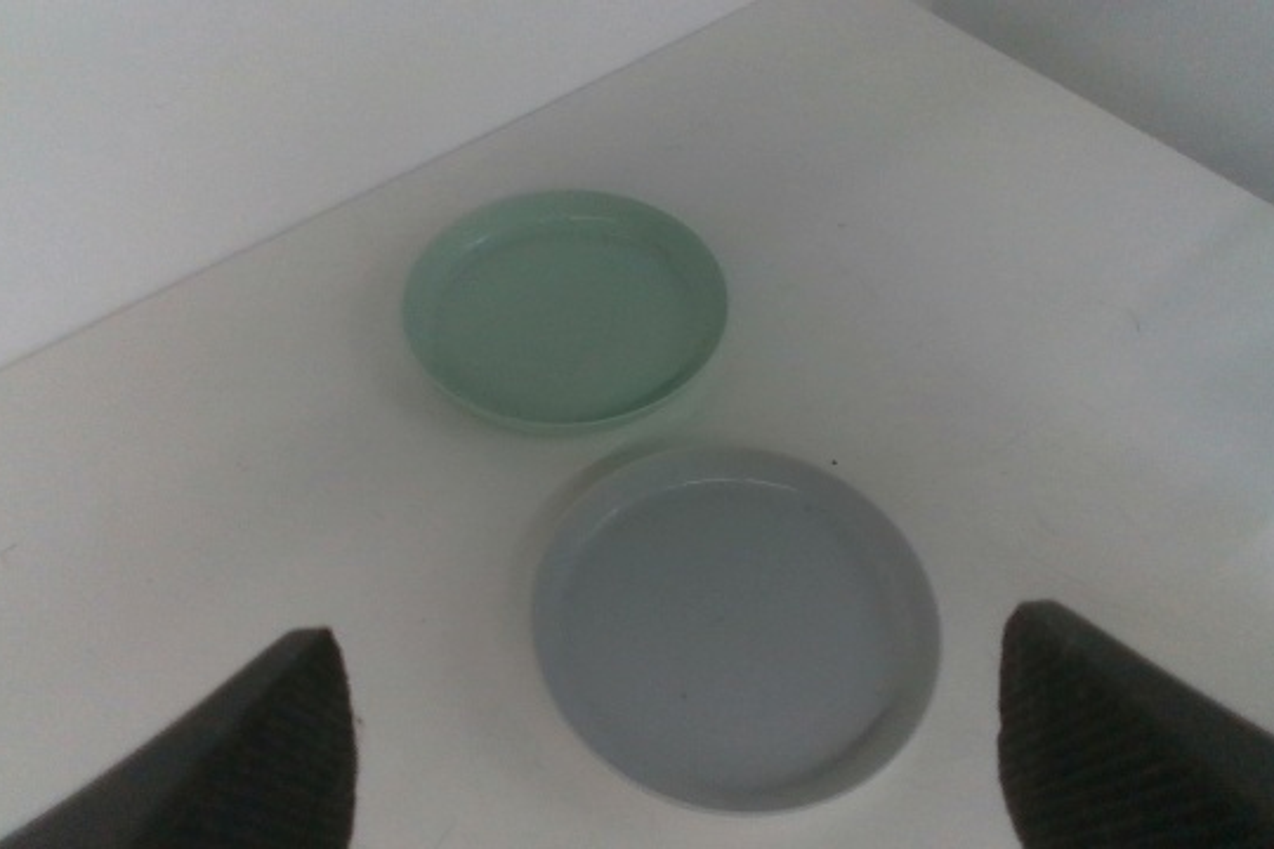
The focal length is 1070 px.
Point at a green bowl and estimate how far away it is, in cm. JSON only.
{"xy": [567, 307], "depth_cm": 66.6}
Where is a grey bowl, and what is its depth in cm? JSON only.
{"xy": [734, 619], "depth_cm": 52.0}
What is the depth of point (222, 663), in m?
0.498
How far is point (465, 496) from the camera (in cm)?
56.9
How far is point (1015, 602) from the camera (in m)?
0.529
